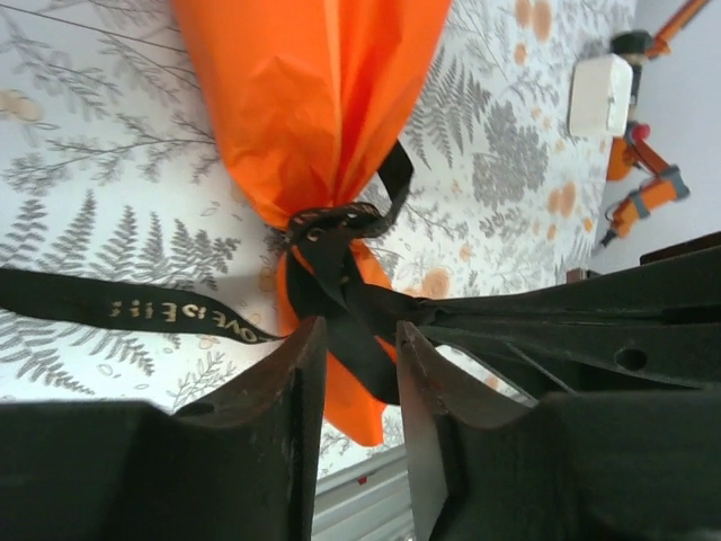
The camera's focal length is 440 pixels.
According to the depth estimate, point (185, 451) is 4.0cm from the camera.
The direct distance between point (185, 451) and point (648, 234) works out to 78.5cm.
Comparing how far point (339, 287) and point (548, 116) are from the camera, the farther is point (548, 116).
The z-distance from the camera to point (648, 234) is 67.0cm.
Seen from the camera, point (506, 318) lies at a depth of 17.0cm.
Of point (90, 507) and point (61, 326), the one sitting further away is point (61, 326).
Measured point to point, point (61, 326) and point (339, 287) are 13.5cm apart.
